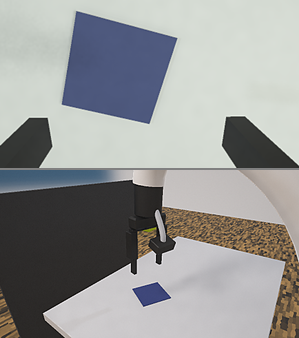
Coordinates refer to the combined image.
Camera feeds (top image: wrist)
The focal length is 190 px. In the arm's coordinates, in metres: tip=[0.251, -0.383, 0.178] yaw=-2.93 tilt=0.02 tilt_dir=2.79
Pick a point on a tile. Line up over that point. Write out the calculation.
Tile: at (116, 68)
Spot straight below the gripper: (133, 73)
Gap right in the picture ≈ -0.019 m
Gap up in the picture ≈ 0.004 m
Picture right, in the arm's axes = (cos(yaw), sin(yaw)) = (cos(-2.93), sin(-2.93)) = (-0.978, -0.210)
Picture up, in the arm's axes = (-sin(yaw), cos(yaw)) = (0.210, -0.978)
Move = gap right × picture right + gap up × picture up = -0.019 × (-0.978, -0.210) + 0.004 × (0.210, -0.978) = (0.019, 0.000) m
Goal = tip + move = (0.251, -0.383) + (0.019, 0.000) = (0.270, -0.383) m
Length of the move = √(0.019² + 0.000²) = 0.019 m
Lined up before the move (within 0.02 m)? 0.019 < 0.02, so yes
